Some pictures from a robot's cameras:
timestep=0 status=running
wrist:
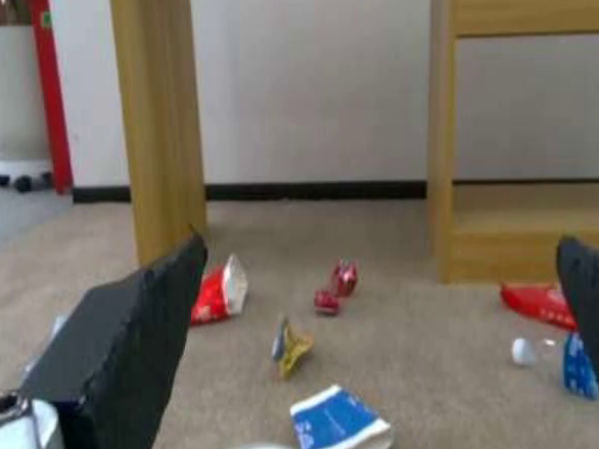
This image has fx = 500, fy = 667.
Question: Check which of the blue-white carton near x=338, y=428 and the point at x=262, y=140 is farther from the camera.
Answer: The point at x=262, y=140

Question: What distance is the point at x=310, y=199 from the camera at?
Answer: Roughly 1.68m

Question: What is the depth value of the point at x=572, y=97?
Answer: Roughly 1.49m

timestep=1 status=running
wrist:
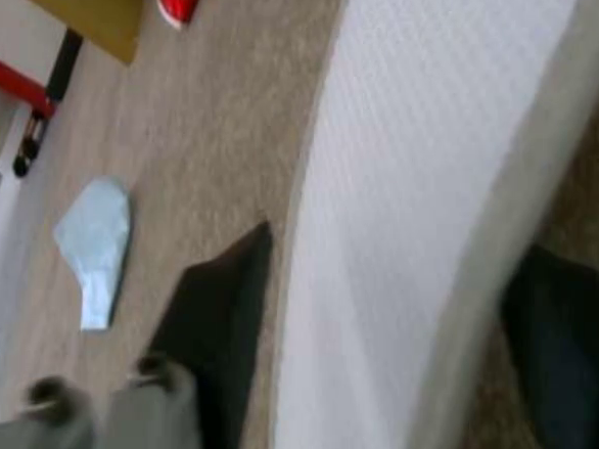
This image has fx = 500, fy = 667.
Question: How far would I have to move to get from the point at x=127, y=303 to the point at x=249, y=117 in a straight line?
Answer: Roughly 0.19m

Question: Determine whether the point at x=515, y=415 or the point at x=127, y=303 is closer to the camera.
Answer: The point at x=515, y=415

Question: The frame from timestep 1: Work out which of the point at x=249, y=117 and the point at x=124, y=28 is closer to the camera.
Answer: The point at x=249, y=117

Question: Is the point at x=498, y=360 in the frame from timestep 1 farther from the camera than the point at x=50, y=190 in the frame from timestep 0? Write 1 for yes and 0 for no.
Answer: 0

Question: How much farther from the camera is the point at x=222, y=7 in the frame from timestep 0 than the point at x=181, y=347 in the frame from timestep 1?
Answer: 1.56m

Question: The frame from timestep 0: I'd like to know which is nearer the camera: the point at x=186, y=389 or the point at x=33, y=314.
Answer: The point at x=186, y=389

